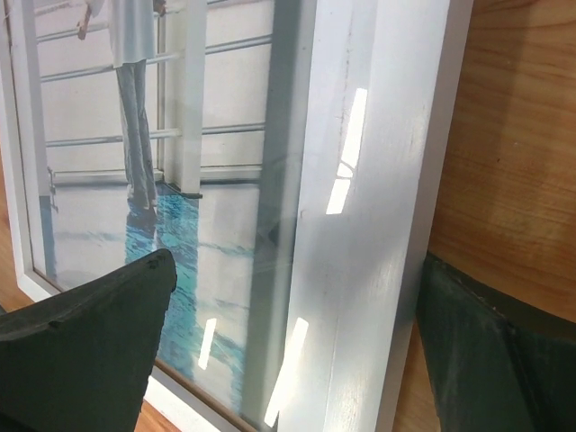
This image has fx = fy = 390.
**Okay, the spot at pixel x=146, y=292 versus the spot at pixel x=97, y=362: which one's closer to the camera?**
spot at pixel x=97, y=362

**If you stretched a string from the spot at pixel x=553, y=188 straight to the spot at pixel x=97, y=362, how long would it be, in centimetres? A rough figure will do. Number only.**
14

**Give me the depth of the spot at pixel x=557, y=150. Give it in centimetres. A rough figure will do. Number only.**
12

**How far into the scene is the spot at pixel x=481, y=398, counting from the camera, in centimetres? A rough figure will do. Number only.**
8

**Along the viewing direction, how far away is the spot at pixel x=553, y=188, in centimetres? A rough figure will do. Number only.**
12

